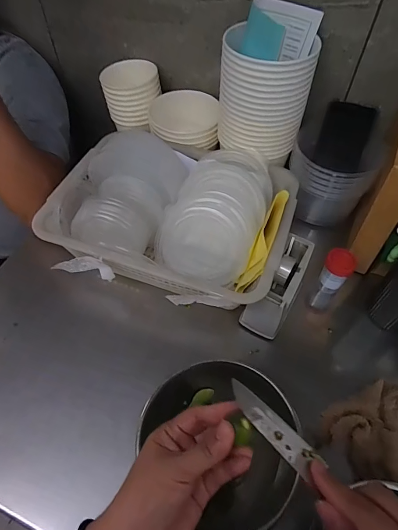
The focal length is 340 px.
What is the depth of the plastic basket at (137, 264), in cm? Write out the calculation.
Edge pixels: (52, 192), (282, 256)
Physical span ~ 37.2 cm
Span in the image = sqrt((282 - 52)**2 + (256 - 192)**2) = 239 px
Distance = focal length * physical span / span in the image = 340 * 37.2 / 239 = 52.9 cm
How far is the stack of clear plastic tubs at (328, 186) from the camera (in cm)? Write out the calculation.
Edge pixels: (316, 122), (317, 226)
Physical span ~ 18.9 cm
Span in the image = sqrt((317 - 316)**2 + (226 - 122)**2) = 104 px
Distance = focal length * physical span / span in the image = 340 * 18.9 / 104 = 61.8 cm
